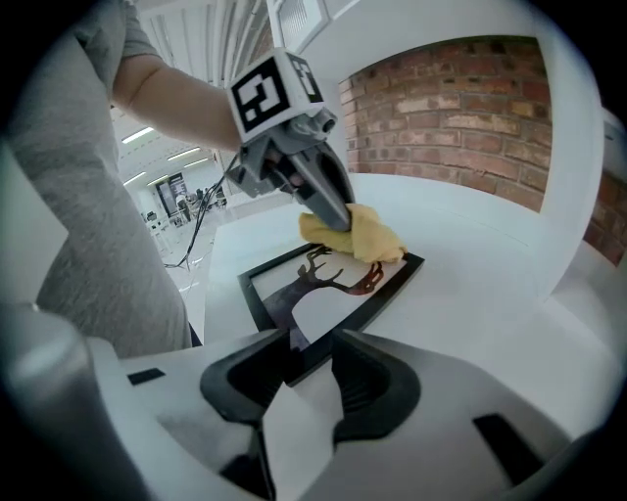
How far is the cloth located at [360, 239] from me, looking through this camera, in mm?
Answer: 164 millimeters.
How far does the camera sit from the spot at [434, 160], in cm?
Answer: 35.6 centimeters.
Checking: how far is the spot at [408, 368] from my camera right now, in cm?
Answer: 5.0 centimeters.
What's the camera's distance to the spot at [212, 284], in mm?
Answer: 207 millimeters.
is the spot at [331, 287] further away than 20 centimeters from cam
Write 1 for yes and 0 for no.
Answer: 0
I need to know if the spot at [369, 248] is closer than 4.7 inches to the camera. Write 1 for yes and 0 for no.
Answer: 0
